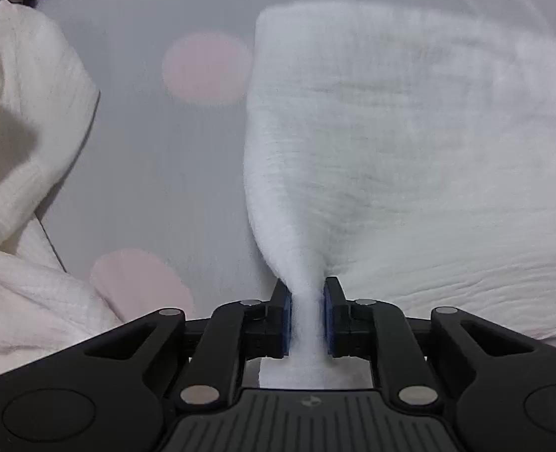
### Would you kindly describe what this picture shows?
A black two-fingered gripper is pinching the edge of a white cloth above a grey surface with pale pink dots, with more white fabric lying at the left.

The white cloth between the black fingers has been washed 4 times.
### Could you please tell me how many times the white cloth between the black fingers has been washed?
4 times

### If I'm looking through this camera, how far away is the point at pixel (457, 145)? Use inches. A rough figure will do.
8 inches.

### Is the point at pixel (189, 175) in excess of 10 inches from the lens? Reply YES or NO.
NO.

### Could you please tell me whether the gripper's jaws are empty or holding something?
The jaws are holding something between them.

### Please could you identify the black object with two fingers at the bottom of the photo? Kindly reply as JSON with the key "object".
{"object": "gripper"}

